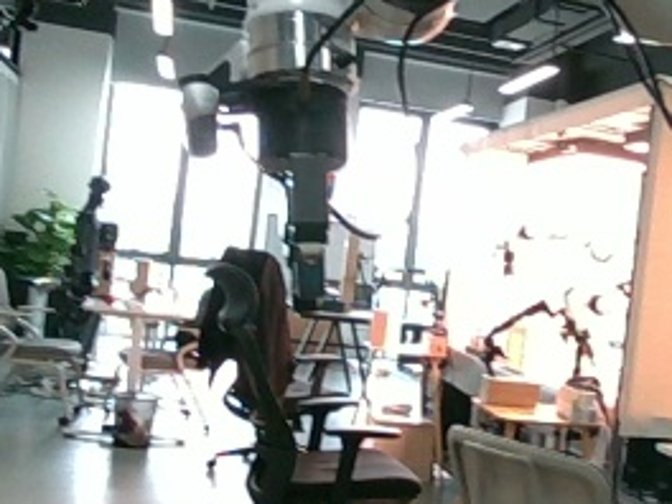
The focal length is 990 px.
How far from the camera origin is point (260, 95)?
2.730ft

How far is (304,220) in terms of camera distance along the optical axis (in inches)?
32.45

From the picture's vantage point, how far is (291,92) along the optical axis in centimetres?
82.0

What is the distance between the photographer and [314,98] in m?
0.82

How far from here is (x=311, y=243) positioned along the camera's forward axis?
2.714ft

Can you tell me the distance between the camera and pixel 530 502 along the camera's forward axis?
192.2 centimetres
